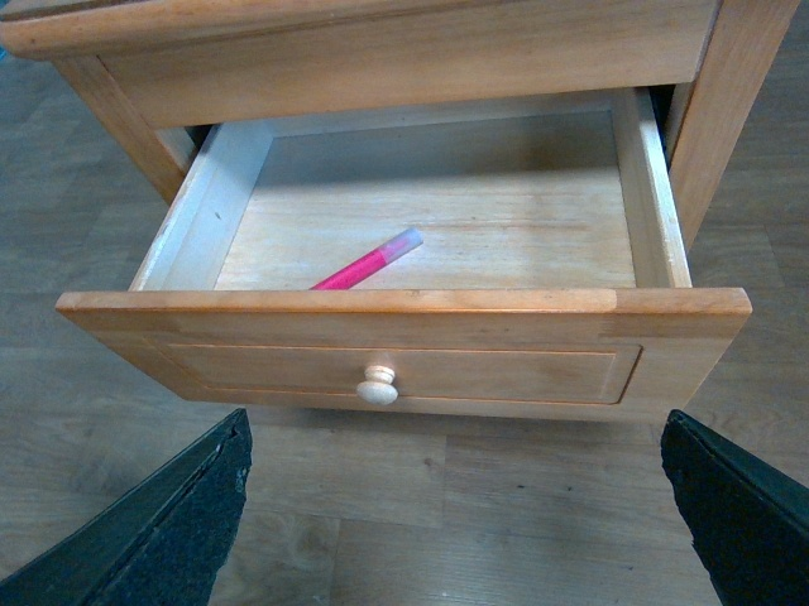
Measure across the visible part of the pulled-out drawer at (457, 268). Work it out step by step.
Actual size: about 35.7 cm
Opposite edges: (61, 299), (683, 251)
Apparent size = sqrt((683 - 61)^2 + (299 - 251)^2) = 624 px
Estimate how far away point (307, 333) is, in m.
0.278
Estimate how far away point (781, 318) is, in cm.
61.9
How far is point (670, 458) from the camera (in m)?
0.097
